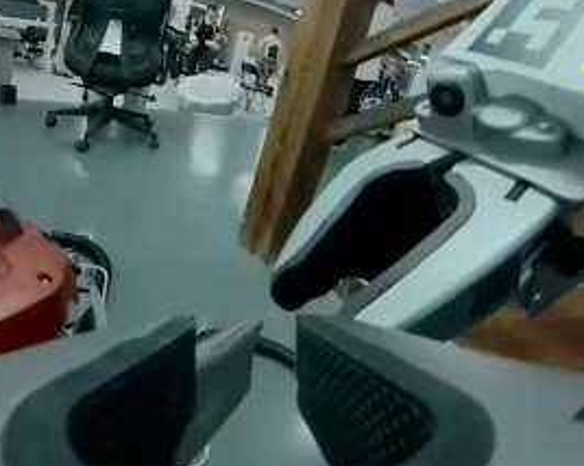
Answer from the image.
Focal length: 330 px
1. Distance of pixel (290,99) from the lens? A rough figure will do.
Close to 0.90 metres.
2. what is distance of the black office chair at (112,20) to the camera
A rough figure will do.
I'd estimate 1.20 metres.
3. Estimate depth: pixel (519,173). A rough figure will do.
Looks like 0.12 metres.
